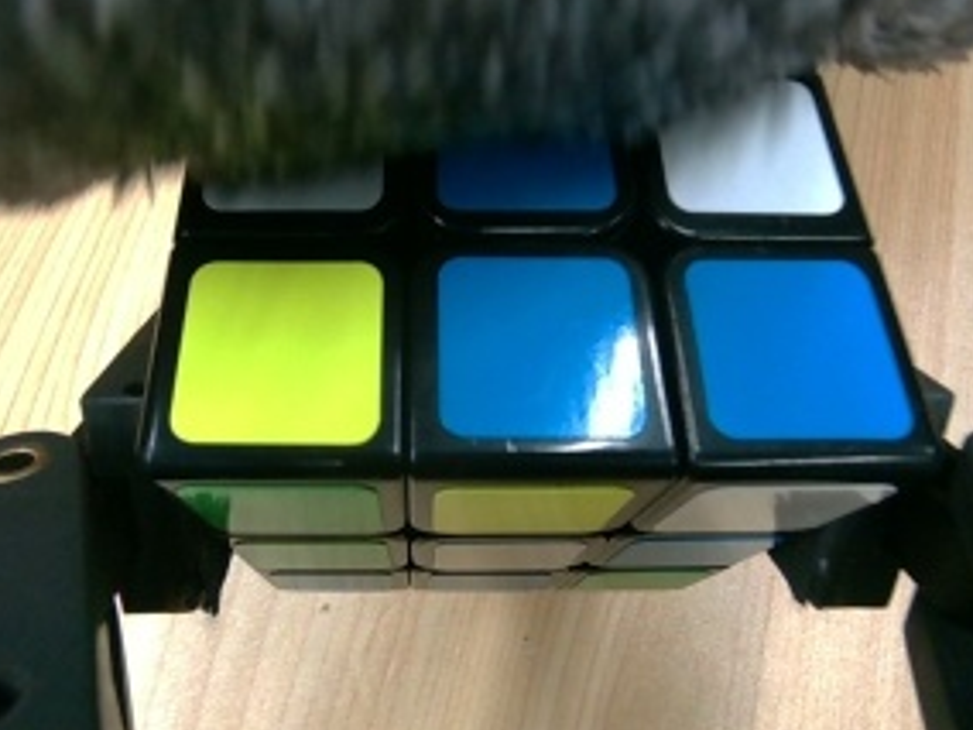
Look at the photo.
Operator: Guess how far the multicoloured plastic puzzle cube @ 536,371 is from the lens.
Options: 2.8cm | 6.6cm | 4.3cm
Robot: 6.6cm
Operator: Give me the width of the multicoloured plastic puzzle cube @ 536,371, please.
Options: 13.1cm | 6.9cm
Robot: 6.9cm
